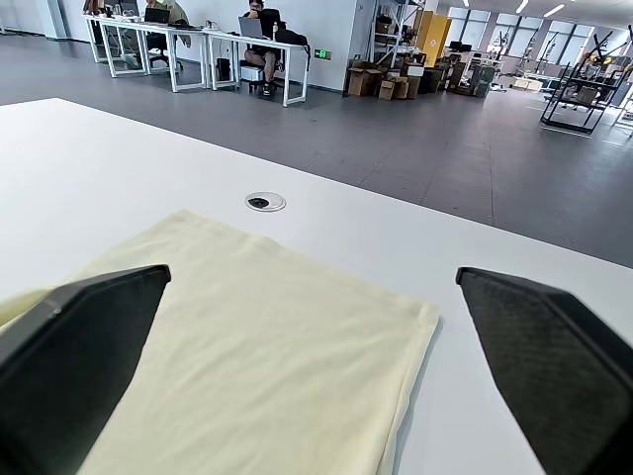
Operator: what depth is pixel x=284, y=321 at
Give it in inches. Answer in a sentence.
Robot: Measured from the camera, pixel x=284, y=321 is 10 in away.
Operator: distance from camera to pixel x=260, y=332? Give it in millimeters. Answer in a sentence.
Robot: The camera sees pixel x=260, y=332 at a depth of 250 mm.
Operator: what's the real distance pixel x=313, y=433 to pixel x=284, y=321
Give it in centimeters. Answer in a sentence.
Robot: Pixel x=313, y=433 and pixel x=284, y=321 sit about 9 cm from each other.
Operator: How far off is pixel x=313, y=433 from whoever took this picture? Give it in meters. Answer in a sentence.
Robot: Looking through the camera, pixel x=313, y=433 is about 0.19 m away.
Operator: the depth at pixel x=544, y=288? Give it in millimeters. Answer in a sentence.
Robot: Pixel x=544, y=288 sits 68 mm from the camera.
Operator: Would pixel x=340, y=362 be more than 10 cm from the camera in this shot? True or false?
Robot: true
